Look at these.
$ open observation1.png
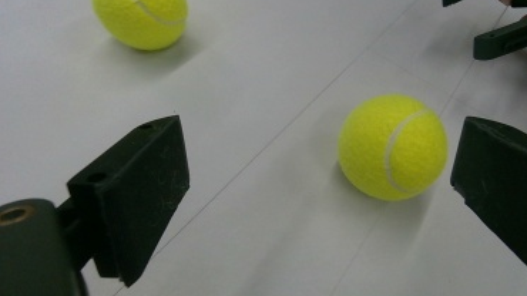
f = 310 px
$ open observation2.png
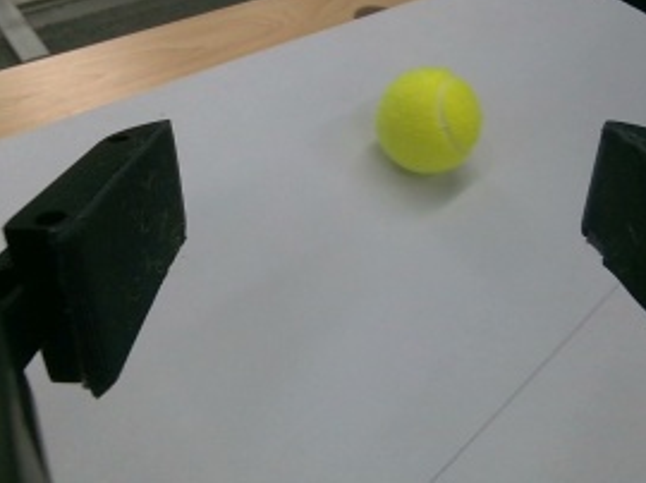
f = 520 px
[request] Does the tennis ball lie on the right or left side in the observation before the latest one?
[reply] right
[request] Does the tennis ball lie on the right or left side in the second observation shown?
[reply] right
